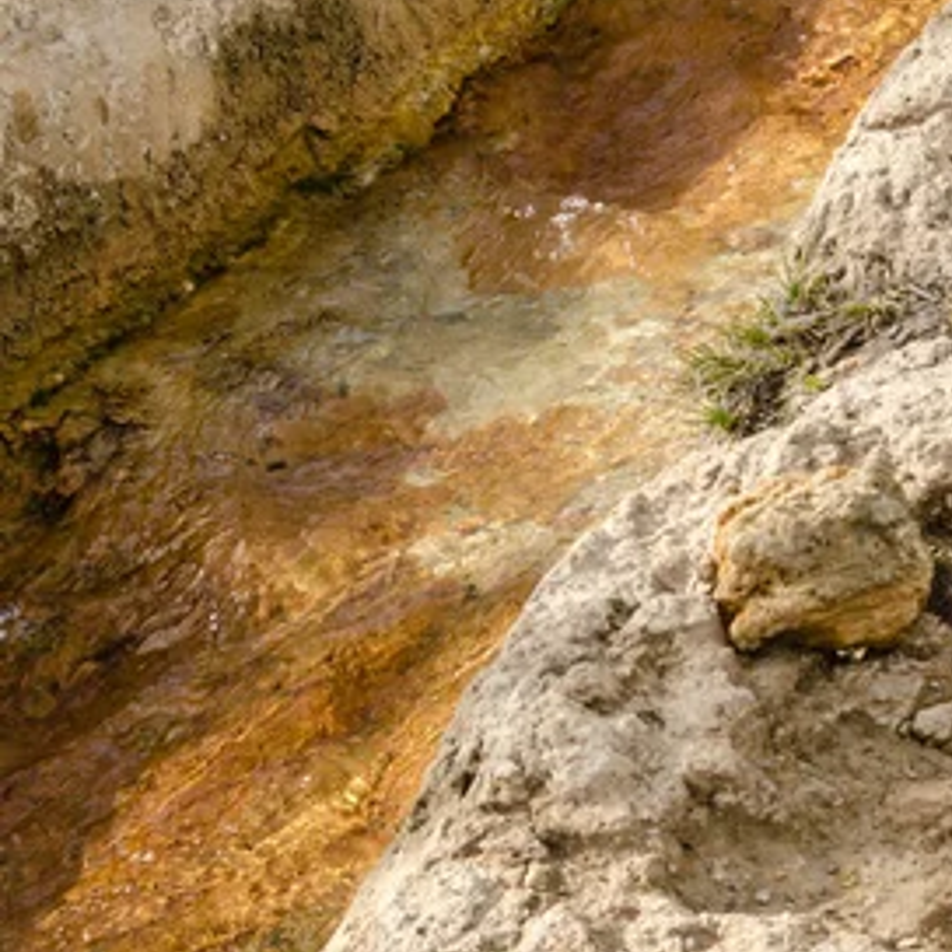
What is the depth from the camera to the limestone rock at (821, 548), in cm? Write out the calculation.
Edge pixels: (709, 559), (934, 559)
Real size across the view ~ 21.6 cm
Apparent size = 934 - 709 = 225 px
Focal length ~ 2590 px
Distance = focal length * real size / apparent size = 2590 * 21.6 / 225 = 248.6 cm
